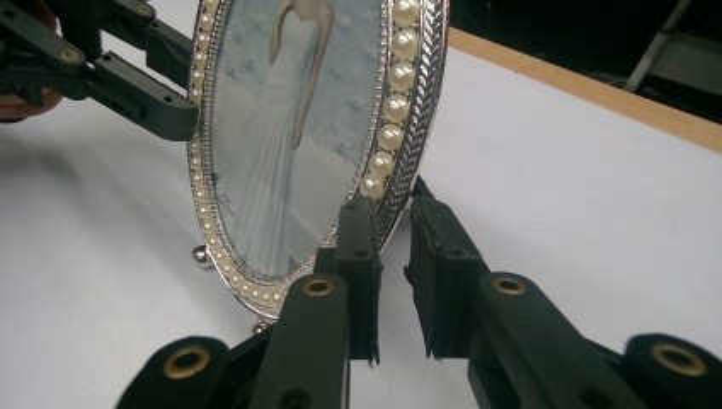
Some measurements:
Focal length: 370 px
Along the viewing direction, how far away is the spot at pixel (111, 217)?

21.2 cm.

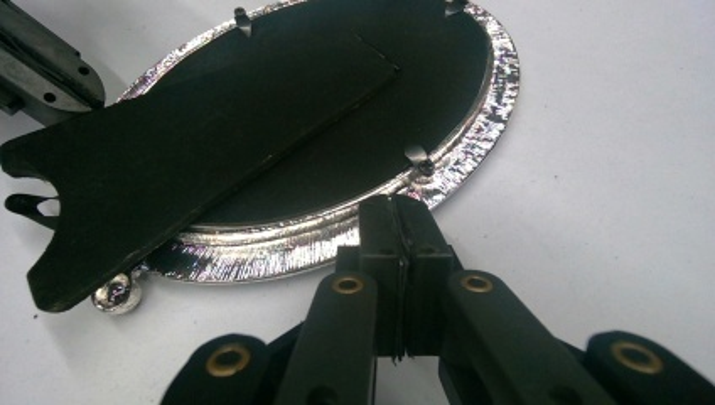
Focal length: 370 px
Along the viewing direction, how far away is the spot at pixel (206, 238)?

9.3 cm.

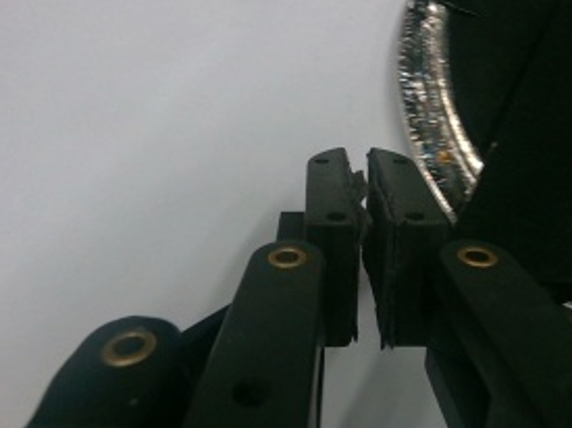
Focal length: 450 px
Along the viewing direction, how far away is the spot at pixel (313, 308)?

6.2 cm.

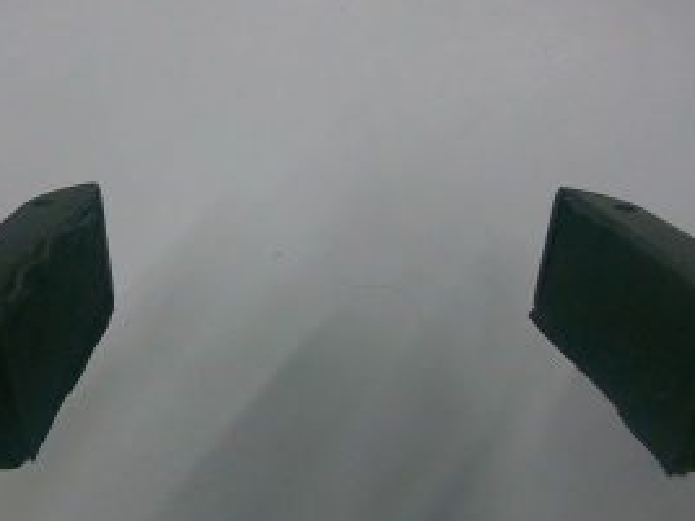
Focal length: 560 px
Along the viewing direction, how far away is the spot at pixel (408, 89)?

16.6 cm.

